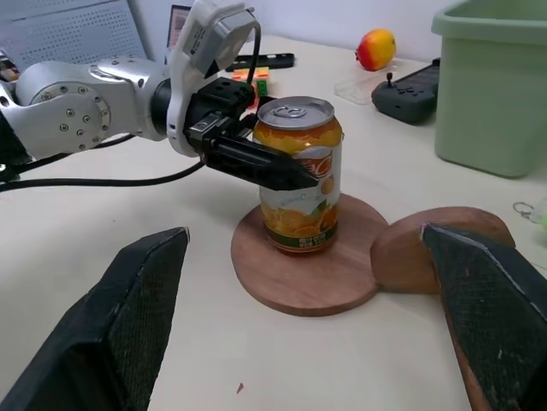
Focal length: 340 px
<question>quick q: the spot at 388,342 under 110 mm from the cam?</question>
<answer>no</answer>
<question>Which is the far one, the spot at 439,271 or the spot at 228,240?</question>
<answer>the spot at 228,240</answer>
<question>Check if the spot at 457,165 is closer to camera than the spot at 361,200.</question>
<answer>no</answer>
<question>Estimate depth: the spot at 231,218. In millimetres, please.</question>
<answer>352 mm</answer>
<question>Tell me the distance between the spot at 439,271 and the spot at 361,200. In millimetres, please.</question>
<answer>245 mm</answer>
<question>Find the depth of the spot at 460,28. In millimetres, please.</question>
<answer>302 mm</answer>
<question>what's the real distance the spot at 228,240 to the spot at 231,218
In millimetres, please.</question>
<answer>31 mm</answer>
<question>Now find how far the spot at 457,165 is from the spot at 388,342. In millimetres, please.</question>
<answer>245 mm</answer>
